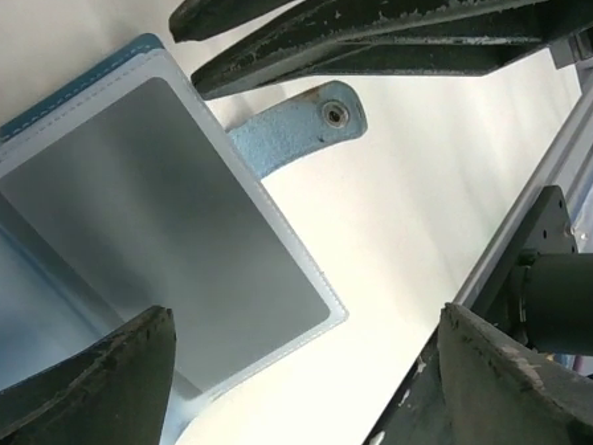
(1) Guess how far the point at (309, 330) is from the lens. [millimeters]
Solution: 173 millimeters
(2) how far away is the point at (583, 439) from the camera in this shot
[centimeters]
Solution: 6.8 centimeters
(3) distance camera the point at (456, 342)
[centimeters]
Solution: 12.6 centimeters
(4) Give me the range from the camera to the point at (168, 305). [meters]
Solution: 0.163 meters
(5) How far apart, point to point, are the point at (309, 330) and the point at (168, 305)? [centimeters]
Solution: 4.2 centimeters
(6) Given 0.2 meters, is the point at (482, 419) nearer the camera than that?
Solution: yep
